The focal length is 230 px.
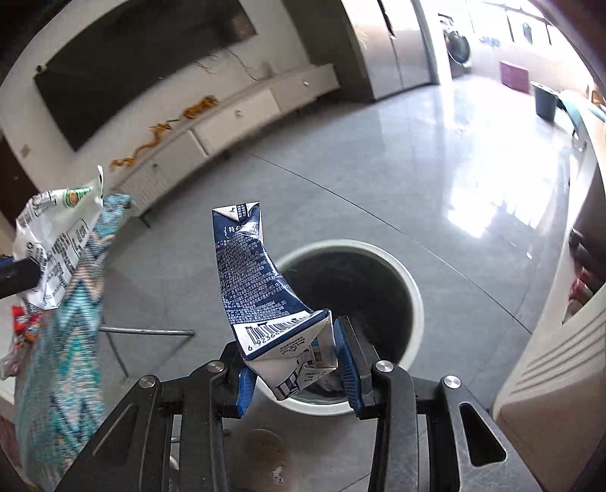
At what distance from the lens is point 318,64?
138.8cm

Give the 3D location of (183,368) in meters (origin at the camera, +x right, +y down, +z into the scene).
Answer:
(-0.363, 0.328, 0.615)

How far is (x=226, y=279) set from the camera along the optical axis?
0.13 meters

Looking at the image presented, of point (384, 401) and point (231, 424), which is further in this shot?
point (231, 424)

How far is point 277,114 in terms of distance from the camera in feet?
4.61

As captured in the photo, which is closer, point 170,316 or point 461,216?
point 461,216

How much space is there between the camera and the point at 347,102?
5.091 ft

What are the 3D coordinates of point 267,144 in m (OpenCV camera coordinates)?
(-0.210, -0.803, 1.414)

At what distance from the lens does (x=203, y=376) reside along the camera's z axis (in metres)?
0.07

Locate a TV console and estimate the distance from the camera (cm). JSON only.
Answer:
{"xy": [235, 117], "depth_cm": 127.6}

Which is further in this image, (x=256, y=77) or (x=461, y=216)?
(x=256, y=77)

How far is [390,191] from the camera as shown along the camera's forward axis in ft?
2.53

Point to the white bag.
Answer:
(57, 235)

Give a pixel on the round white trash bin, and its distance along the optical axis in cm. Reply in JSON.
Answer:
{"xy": [409, 288], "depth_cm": 27.2}

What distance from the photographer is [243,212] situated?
0.544 feet

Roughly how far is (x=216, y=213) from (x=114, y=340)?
3.655 ft

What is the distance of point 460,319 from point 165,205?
1.74m

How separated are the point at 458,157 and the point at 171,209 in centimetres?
165.0

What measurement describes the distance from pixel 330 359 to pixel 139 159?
1.61 m

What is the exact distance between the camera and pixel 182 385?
74 millimetres
